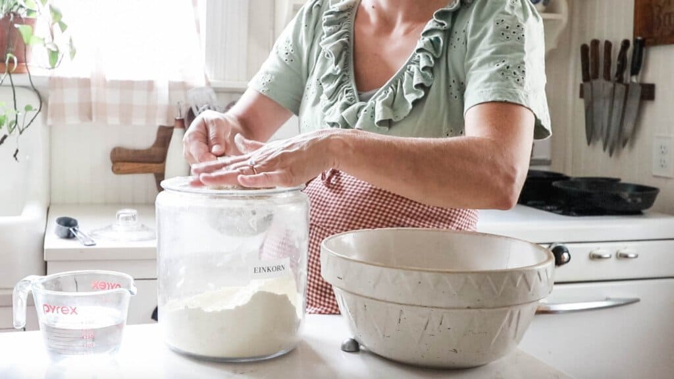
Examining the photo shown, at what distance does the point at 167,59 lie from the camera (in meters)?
2.16

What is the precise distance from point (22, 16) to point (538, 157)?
64.7 inches

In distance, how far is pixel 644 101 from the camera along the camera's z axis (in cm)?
222

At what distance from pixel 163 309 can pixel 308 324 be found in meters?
0.20

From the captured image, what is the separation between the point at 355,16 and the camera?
1.39 metres

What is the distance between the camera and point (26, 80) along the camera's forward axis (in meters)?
2.04

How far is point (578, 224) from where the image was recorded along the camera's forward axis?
74.9 inches

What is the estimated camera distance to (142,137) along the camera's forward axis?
2.18 metres

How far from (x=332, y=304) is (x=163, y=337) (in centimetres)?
34

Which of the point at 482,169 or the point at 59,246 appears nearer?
the point at 482,169

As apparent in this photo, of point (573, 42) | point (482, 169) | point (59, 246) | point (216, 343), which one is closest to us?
point (216, 343)

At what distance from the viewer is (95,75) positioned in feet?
6.86

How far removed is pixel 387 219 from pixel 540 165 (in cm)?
152

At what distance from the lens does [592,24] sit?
8.07 feet

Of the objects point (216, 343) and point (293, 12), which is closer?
point (216, 343)

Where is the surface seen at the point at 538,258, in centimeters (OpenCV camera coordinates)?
(22, 8, 85)

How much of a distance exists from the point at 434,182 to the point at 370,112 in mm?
258

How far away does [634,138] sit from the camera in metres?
2.26

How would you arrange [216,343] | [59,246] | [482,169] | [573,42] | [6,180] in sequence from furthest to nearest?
[573,42] → [6,180] → [59,246] → [482,169] → [216,343]

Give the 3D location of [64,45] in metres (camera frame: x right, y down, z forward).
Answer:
(-0.73, -0.39, 2.06)

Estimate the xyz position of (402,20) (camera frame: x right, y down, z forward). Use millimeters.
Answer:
(115, -296, 1337)

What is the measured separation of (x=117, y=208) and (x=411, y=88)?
1.19m

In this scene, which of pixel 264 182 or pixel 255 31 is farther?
pixel 255 31
